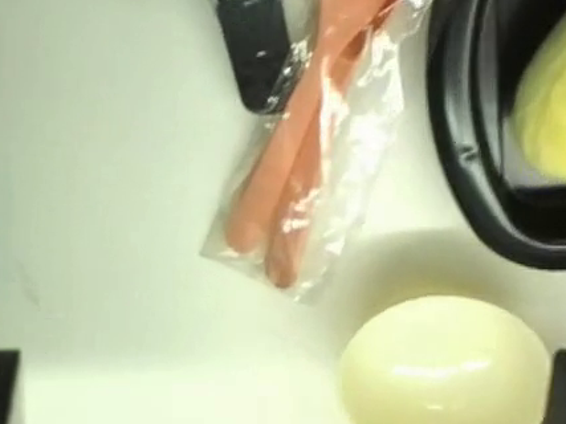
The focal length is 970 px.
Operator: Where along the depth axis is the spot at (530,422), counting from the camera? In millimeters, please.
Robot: 425
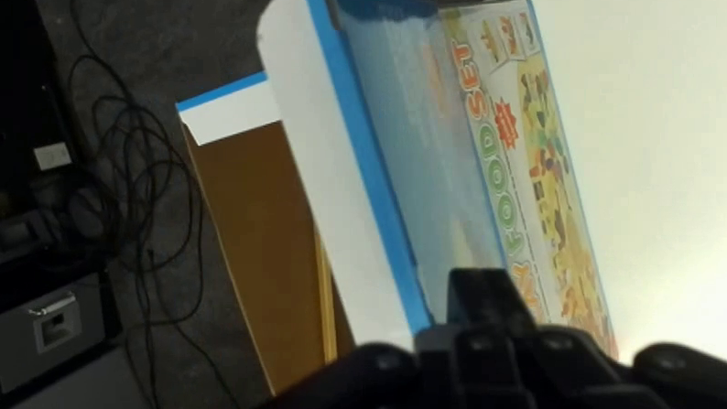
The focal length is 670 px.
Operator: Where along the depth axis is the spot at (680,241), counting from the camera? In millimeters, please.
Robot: 474
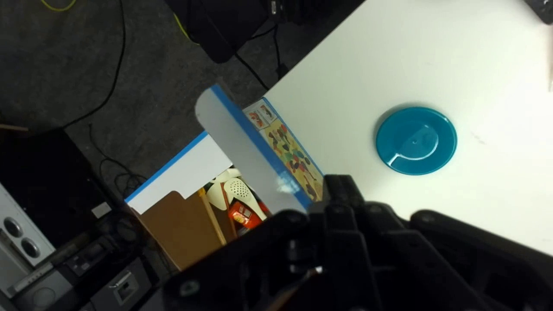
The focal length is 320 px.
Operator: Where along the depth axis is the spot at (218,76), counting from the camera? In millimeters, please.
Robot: 1505
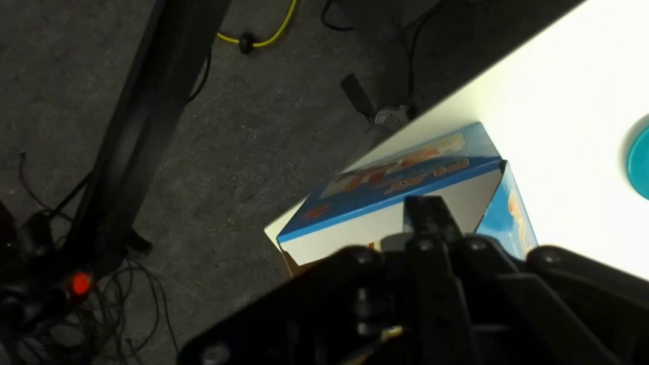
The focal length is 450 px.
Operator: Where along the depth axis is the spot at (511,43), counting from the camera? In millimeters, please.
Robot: 1224
